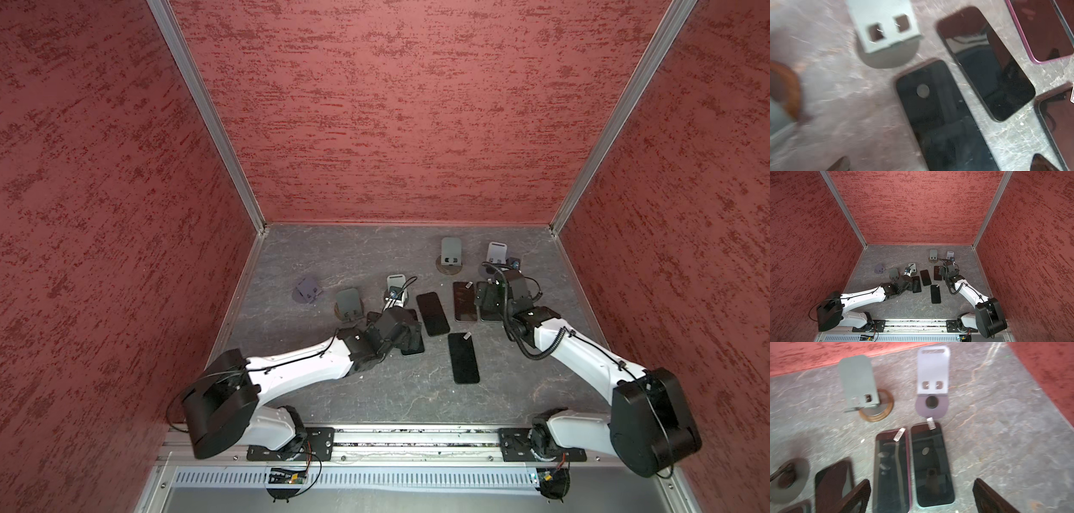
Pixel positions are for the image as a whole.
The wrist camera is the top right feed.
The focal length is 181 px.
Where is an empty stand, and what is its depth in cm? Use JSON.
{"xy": [880, 5], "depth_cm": 17.9}
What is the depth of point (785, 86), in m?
0.195
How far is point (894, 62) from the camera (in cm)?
23.1
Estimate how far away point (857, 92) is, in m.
0.212
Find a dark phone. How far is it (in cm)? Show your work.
Location: (947, 139)
Edge pixels: (920, 148), (976, 122)
Size in the image = √((976 − 920)² + (148 − 122)²) = 62 px
True size ≈ 6.9 cm
Depth = focal length × true size ÷ size in the image = 181 × 6.9 ÷ 62 = 20.1 cm
